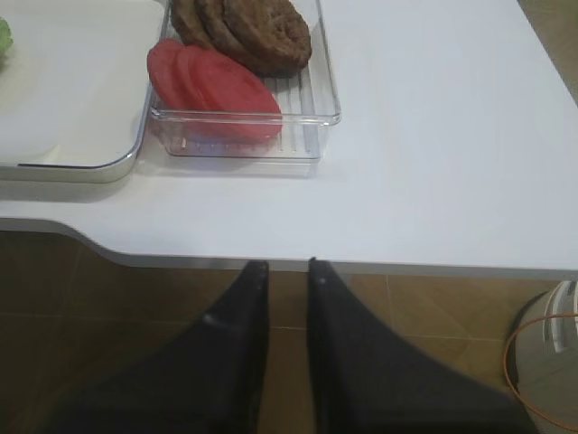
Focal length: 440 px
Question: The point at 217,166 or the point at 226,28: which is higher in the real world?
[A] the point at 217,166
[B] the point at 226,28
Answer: B

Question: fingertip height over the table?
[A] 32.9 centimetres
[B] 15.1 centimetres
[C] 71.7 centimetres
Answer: B

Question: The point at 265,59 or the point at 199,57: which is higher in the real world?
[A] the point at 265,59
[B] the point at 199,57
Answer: B

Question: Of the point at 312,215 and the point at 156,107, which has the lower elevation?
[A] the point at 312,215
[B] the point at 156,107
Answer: A

